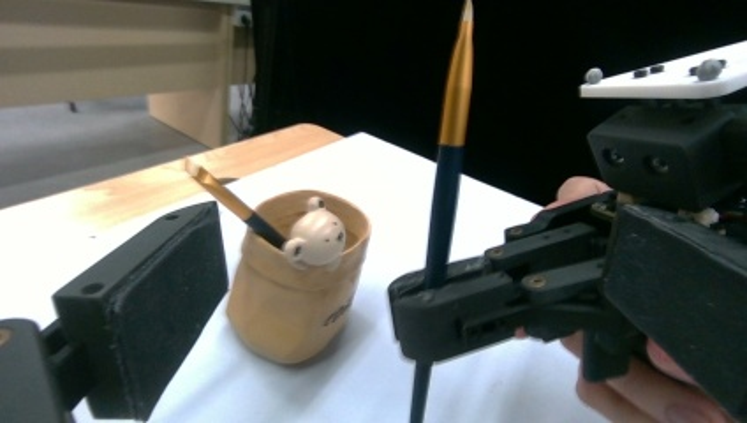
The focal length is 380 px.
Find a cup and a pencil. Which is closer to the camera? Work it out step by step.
Cup: at (289, 302), depth: about 20.5 cm
Pencil: at (198, 171), depth: about 16.7 cm
Depths: 16.7 < 20.5
Closer to the camera: pencil
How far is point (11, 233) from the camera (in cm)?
29.6
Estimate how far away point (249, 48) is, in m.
1.715
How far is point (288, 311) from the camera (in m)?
0.208
